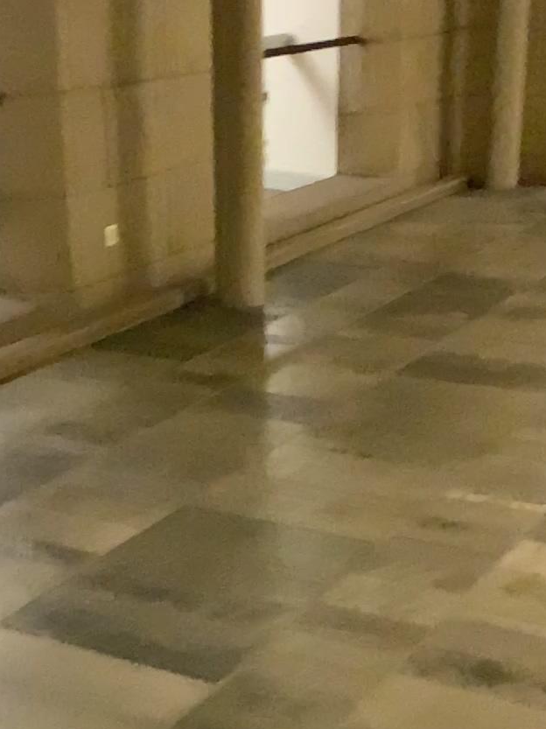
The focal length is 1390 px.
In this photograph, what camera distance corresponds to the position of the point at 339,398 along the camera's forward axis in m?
4.81

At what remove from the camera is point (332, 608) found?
10.7ft

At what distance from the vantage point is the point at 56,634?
10.2ft

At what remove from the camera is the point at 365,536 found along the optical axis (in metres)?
3.67

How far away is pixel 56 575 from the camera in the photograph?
3.42m

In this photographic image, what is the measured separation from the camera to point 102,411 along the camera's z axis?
469 cm

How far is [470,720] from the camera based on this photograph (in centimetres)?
277
